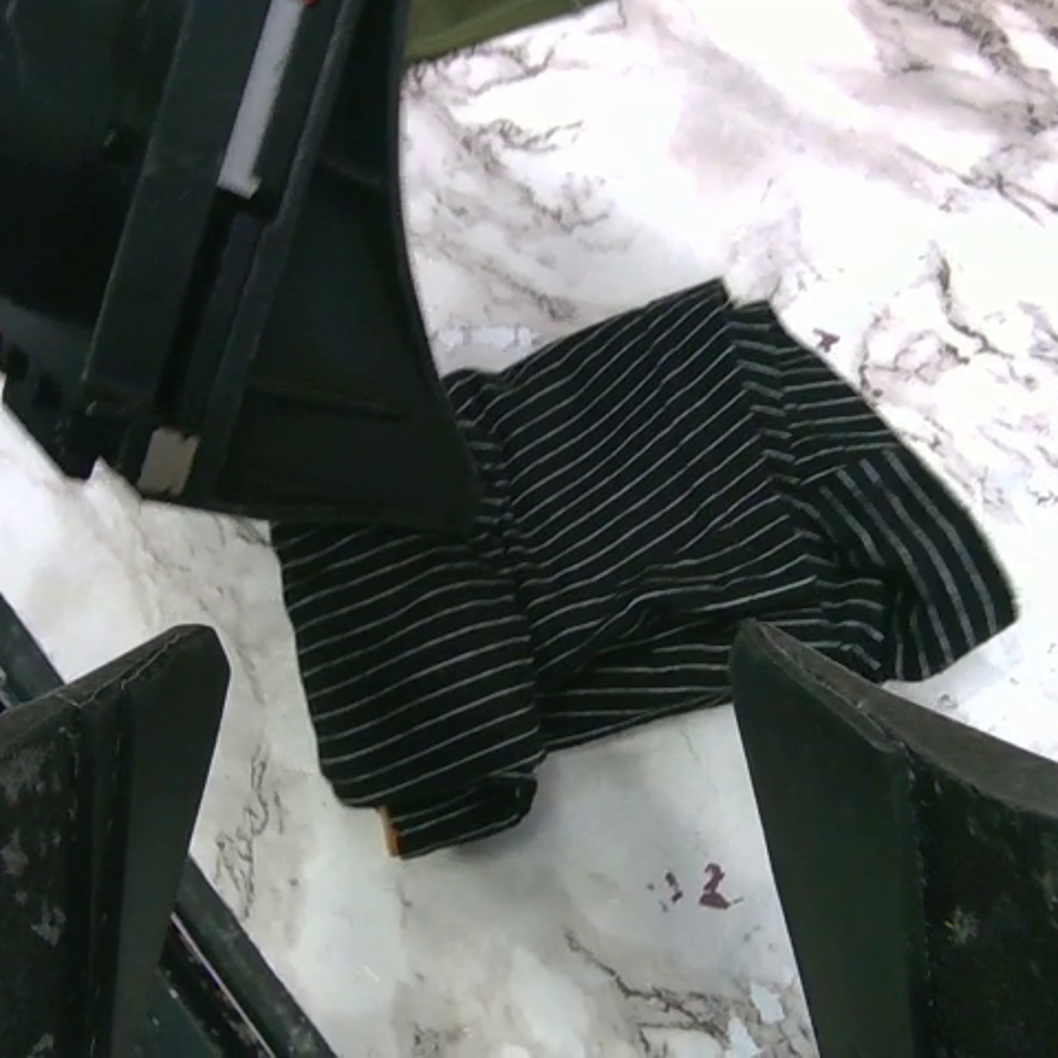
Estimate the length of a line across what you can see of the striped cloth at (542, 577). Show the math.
Real span ≈ 14.3 cm
Opposite edges: (301, 664), (905, 448)
Span in pixels = √((905 − 301)² + (664 − 448)²) = 641 px
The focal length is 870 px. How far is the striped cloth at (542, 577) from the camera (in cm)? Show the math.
Distance from the camera = focal length × real span ÷ span in pixels = 870 × 14.3 ÷ 641 = 19.4 cm
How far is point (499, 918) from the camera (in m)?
0.204
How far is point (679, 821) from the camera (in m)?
0.201
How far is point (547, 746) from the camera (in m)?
0.207
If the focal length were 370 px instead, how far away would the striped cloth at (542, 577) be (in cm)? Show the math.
Distance from the camera = focal length × real span ÷ span in pixels = 370 × 14.3 ÷ 641 = 8.3 cm
